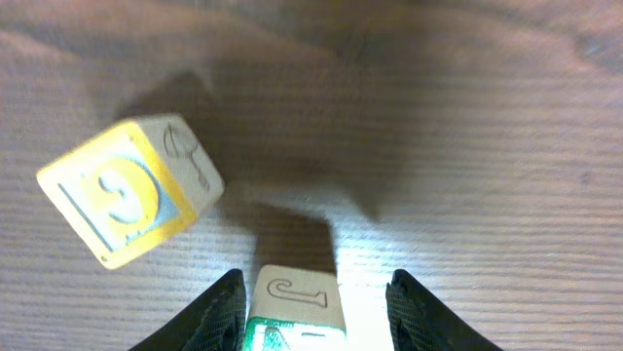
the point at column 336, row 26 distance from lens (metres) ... 0.10
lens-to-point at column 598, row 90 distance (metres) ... 0.11
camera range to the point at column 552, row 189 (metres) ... 0.12
